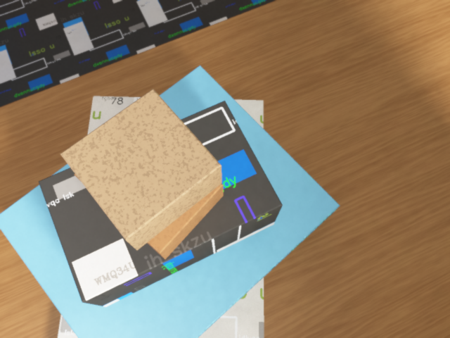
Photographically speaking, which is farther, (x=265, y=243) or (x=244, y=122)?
(x=244, y=122)

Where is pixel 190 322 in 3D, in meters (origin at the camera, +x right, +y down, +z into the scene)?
(-0.024, 0.110, 0.314)

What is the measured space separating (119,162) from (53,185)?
0.080m

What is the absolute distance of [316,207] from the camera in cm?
34.3

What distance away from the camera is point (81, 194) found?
0.940ft

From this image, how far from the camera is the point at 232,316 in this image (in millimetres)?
341

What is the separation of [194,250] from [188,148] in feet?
0.256

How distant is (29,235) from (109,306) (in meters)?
0.084

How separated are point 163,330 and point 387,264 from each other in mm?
192

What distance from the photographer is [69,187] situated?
0.288 meters

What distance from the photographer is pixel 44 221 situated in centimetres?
34.0

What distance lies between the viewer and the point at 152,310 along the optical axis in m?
0.317

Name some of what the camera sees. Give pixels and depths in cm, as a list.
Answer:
- box [144, 168]: 23.3 cm

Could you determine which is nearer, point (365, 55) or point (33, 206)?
point (33, 206)

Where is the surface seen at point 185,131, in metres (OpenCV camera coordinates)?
(-0.022, -0.021, 0.241)

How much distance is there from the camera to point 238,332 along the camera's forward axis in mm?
337

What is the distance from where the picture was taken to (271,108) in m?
0.420

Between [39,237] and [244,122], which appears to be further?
[244,122]
